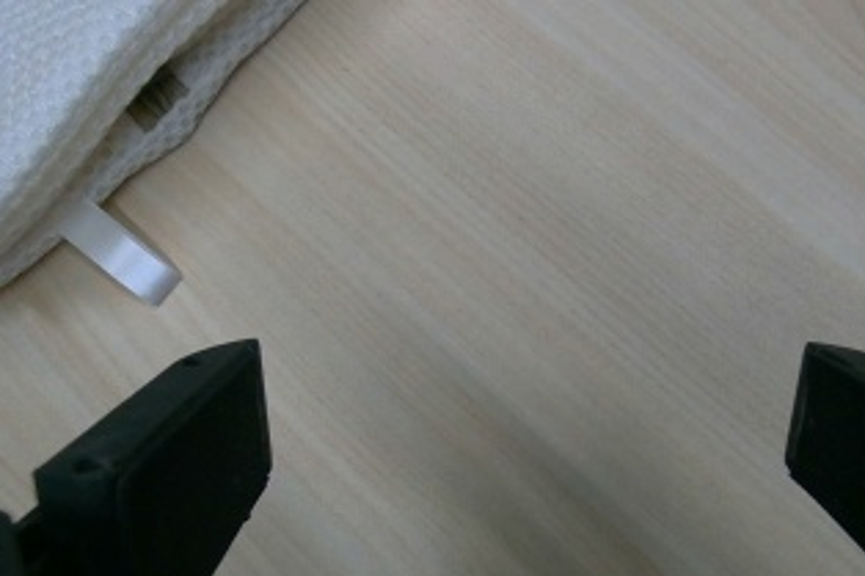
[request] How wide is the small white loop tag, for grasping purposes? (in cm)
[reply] Looks like 1.2cm.
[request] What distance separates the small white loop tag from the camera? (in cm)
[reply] Depth: 15.7cm.
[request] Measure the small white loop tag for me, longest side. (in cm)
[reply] 3.3cm, roughly.
